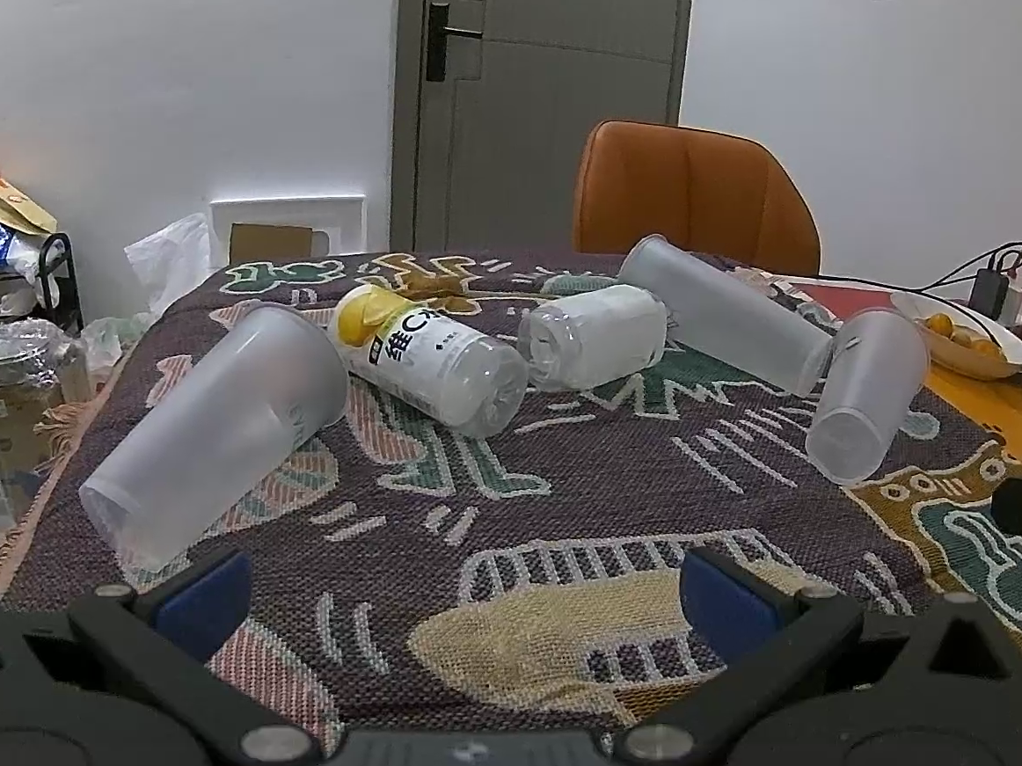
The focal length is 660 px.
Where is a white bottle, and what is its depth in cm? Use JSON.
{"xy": [433, 361], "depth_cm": 38.4}
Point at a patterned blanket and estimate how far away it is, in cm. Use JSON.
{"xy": [438, 579], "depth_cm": 29.6}
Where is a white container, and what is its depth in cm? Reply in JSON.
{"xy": [272, 382], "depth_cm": 33.3}
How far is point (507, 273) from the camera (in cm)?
67.6
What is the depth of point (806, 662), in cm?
7.1
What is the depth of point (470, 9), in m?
1.60
